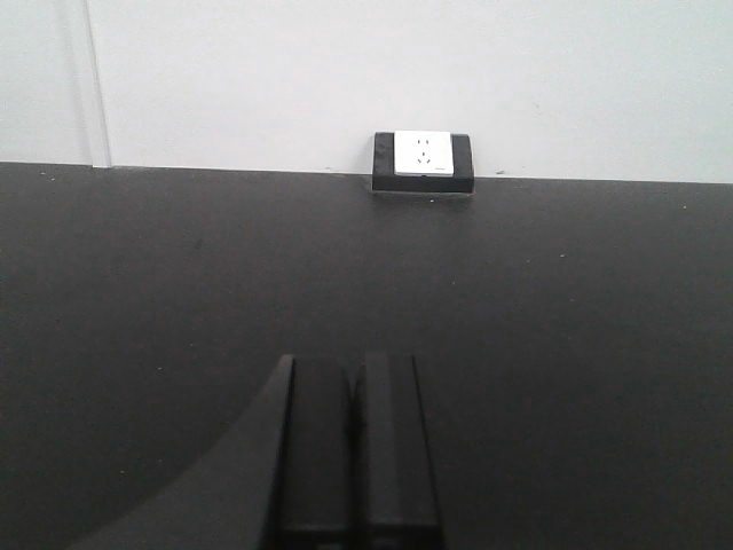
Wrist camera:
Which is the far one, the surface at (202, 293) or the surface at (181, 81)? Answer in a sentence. For the surface at (202, 293) versus the surface at (181, 81), the deeper object is the surface at (181, 81).
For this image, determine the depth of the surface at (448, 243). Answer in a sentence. As far as I can tell, the surface at (448, 243) is 0.645 m from the camera.
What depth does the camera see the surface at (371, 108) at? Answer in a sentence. Along the camera's viewing axis, the surface at (371, 108) is 0.856 m out.
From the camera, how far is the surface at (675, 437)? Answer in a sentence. The depth of the surface at (675, 437) is 0.363 m.
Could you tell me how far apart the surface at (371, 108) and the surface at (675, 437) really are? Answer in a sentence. From the surface at (371, 108) to the surface at (675, 437) it is 0.622 m.
